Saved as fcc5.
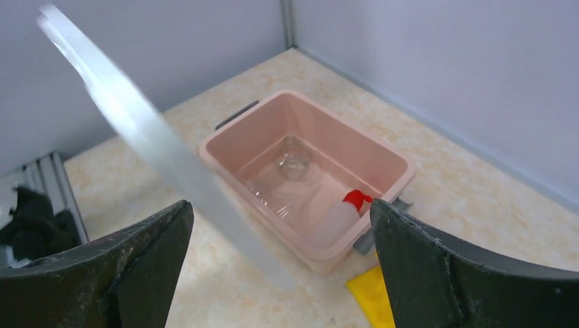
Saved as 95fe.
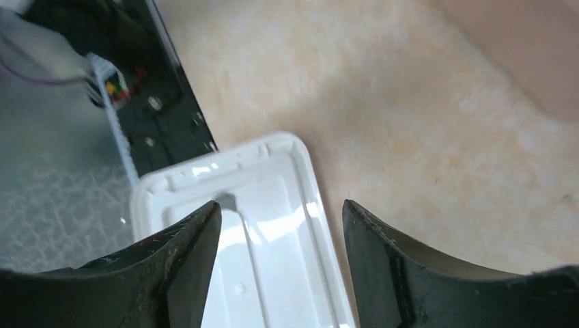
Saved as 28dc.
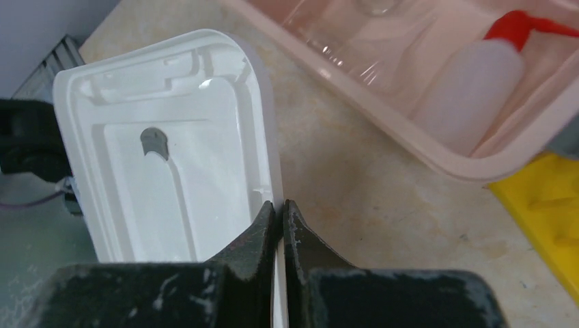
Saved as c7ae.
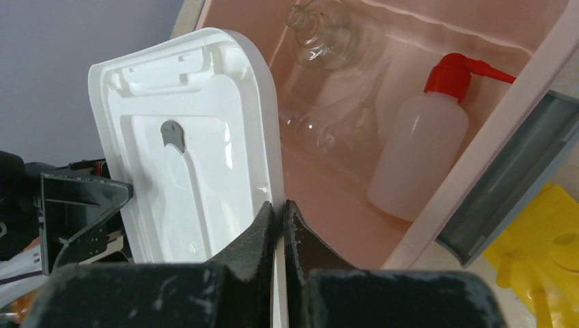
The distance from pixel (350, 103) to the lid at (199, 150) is 22 centimeters.
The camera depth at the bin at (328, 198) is 37 centimeters.
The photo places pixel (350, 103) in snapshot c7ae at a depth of 35 centimeters.
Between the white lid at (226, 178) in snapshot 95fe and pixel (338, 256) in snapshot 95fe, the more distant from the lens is the white lid at (226, 178) in snapshot 95fe.
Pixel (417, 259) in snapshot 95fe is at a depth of 8 centimeters.
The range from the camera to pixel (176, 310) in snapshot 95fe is 9 centimeters.
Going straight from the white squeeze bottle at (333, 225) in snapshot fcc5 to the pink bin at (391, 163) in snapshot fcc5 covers 13 centimeters.
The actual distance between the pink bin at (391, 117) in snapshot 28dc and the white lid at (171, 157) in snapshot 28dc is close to 14 centimeters.
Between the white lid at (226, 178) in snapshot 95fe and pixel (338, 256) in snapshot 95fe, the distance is 15 centimeters.
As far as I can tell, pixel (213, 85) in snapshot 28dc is 16 centimeters from the camera.
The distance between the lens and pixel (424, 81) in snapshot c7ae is 30 centimeters.
